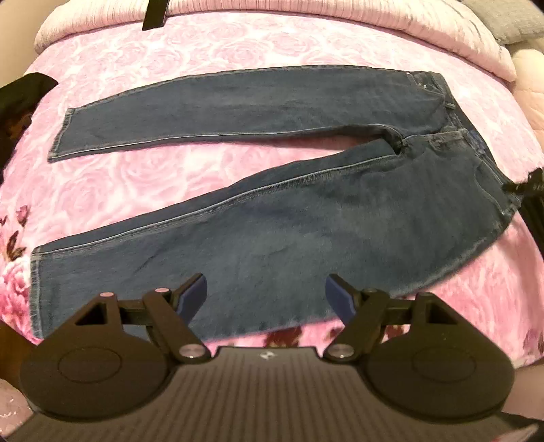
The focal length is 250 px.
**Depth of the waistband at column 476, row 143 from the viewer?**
40.9 cm

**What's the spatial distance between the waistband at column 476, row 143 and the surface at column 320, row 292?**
50.2 cm

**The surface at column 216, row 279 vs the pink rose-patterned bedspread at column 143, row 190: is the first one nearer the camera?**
yes

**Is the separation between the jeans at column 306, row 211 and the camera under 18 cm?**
no

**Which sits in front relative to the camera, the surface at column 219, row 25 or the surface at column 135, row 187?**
the surface at column 135, row 187

